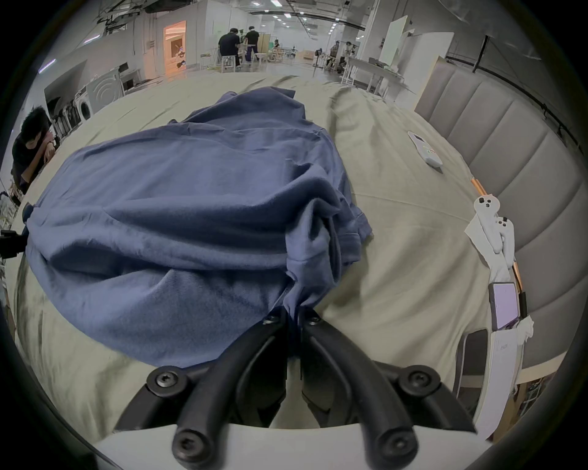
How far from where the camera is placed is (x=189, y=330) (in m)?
0.086

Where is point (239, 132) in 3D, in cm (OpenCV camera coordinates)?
(-6.9, -13.1, 18.8)

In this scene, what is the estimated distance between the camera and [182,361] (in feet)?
0.247

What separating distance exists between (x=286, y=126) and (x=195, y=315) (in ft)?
0.760

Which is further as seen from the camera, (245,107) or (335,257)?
(245,107)

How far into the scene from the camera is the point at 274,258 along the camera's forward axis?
0.357 ft

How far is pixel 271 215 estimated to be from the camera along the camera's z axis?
10.5 cm

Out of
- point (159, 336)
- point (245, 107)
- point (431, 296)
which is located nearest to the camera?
point (159, 336)

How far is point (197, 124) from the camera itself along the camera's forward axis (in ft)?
0.590

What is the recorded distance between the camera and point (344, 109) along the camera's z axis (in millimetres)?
320

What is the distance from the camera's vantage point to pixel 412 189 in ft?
0.646

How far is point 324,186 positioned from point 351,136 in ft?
0.671

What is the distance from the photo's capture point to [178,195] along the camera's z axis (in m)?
0.135

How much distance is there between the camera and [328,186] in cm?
10.2

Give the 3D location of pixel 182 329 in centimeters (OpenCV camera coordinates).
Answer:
(-7.1, 6.0, 8.5)

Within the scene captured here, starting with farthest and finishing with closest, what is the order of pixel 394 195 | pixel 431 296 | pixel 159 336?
1. pixel 394 195
2. pixel 431 296
3. pixel 159 336

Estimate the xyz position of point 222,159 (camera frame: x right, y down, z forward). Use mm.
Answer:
(-76, -80, 163)

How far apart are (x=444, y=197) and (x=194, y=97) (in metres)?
0.567

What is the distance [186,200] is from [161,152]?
14.8cm

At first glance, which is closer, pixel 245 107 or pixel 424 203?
pixel 424 203

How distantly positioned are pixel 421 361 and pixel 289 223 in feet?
0.509

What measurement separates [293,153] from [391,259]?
5.64 inches

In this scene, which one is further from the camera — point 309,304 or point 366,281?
point 366,281
